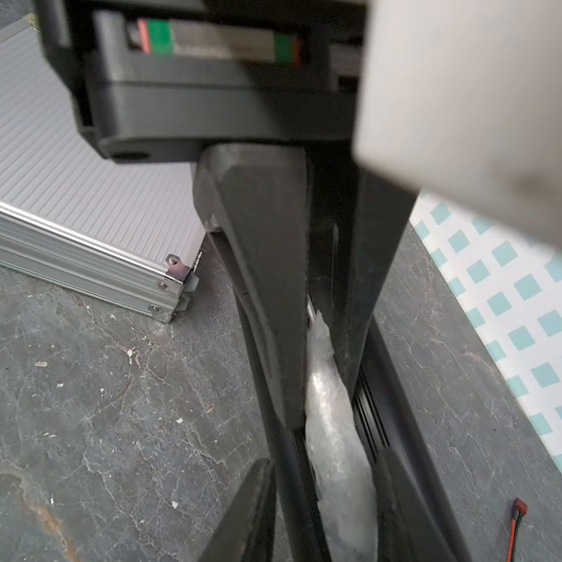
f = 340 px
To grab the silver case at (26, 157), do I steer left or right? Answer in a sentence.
It's left for the silver case at (26, 157).
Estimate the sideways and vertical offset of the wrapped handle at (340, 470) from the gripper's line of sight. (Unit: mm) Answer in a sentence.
Move 5mm to the right and 5mm up to align with the wrapped handle at (340, 470).
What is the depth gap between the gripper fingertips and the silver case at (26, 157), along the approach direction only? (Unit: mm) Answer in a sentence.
The silver case at (26, 157) is 190mm ahead.
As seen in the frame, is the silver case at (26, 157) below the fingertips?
No.
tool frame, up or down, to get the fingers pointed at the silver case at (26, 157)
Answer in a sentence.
In gripper coordinates, pointing straight at the silver case at (26, 157) requires the gripper to move up.
